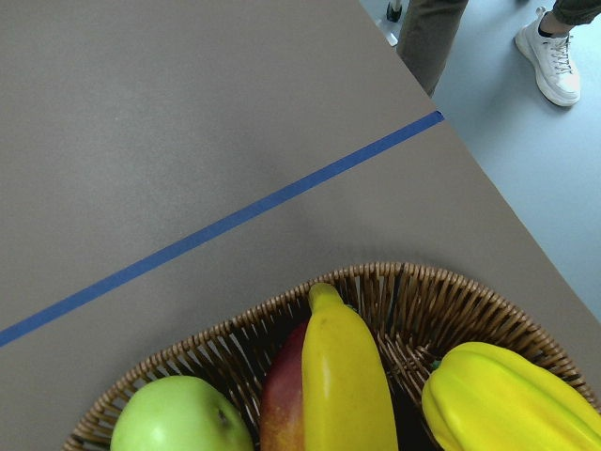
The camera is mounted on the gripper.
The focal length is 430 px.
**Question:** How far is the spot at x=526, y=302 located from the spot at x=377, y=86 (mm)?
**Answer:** 196

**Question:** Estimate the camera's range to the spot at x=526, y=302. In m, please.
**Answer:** 0.293

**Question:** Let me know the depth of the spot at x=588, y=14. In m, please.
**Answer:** 1.130

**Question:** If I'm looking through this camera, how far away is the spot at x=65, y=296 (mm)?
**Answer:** 304

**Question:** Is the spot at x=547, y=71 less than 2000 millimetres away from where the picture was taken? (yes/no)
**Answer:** Yes

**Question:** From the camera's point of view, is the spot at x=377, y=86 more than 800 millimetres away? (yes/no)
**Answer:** No

